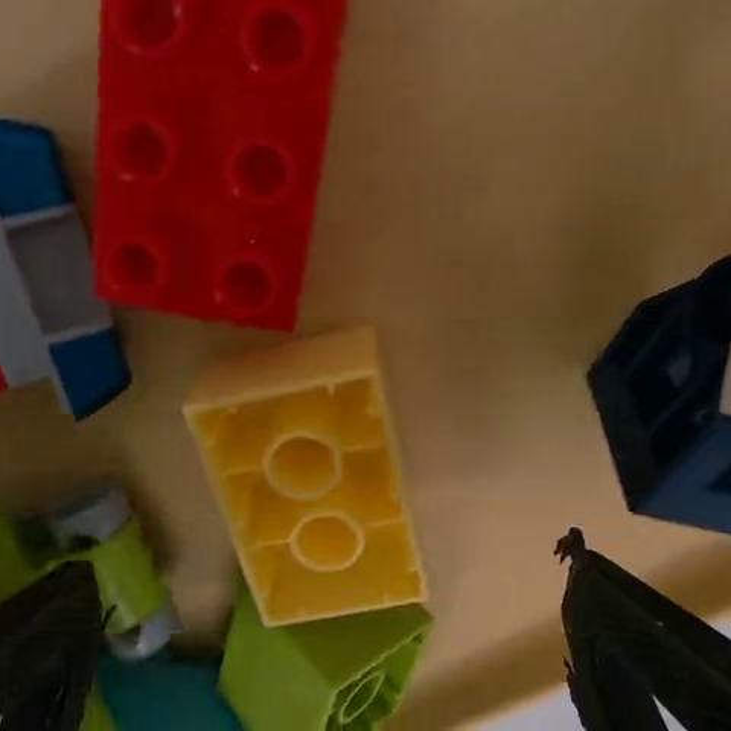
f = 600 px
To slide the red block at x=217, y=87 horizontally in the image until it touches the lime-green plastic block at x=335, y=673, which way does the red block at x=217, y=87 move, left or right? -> right
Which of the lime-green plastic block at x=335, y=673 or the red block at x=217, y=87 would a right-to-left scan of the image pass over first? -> the lime-green plastic block
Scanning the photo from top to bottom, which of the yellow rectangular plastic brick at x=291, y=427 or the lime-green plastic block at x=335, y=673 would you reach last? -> the lime-green plastic block
